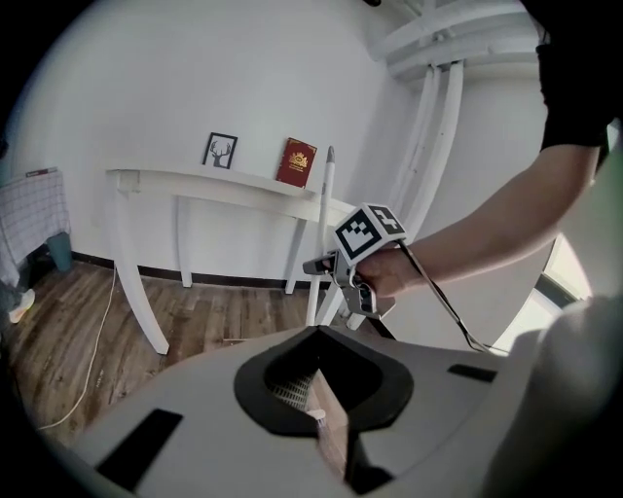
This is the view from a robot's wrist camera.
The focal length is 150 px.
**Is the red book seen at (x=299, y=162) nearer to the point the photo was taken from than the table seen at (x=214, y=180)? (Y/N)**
N

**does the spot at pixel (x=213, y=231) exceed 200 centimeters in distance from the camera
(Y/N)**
N

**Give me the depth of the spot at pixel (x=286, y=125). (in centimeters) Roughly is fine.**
66

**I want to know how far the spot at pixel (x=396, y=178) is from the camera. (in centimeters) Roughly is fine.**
74

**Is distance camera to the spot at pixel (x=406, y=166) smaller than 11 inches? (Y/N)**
N

